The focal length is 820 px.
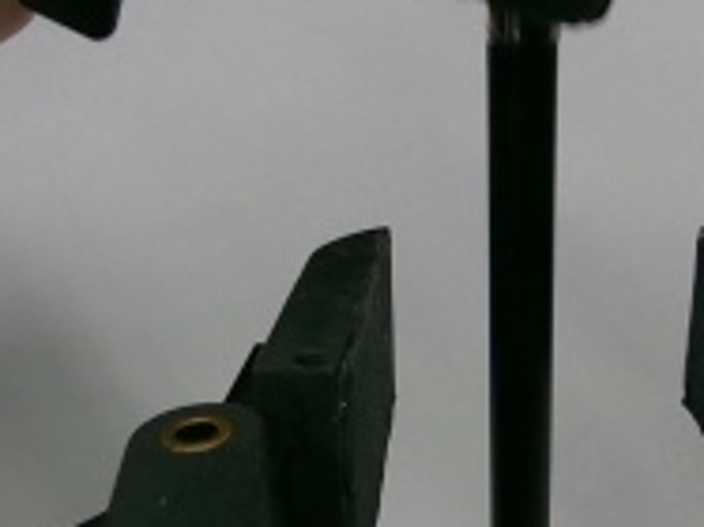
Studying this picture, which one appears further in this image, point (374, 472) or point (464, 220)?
point (464, 220)

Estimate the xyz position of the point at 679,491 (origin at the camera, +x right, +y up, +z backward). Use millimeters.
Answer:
(89, -63, -214)

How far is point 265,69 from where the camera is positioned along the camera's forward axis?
399mm

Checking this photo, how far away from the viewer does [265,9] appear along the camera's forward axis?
1.484 ft

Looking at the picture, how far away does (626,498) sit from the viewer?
0.701 feet

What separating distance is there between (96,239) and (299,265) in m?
0.075

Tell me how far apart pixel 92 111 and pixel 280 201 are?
110mm

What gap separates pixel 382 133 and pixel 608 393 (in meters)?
0.162

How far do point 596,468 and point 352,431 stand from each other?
165 millimetres

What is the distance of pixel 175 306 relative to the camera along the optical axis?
279 millimetres

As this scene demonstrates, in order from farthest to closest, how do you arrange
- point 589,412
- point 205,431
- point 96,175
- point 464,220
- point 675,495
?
point 96,175
point 464,220
point 589,412
point 675,495
point 205,431

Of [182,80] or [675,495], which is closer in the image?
[675,495]

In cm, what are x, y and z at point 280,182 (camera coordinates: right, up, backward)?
(-2.7, 3.2, -33.0)

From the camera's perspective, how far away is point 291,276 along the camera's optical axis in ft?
0.946

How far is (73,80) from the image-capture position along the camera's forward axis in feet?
1.301

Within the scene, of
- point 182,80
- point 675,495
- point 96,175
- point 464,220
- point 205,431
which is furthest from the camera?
point 182,80

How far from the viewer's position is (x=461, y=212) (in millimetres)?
311

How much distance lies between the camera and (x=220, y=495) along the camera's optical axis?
0.065m

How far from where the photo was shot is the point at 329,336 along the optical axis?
0.081 meters

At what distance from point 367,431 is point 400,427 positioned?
155 mm

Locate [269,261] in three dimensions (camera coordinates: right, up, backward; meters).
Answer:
(-0.028, 0.001, -0.295)

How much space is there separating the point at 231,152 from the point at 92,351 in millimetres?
112

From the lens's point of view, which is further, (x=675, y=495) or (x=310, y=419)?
(x=675, y=495)
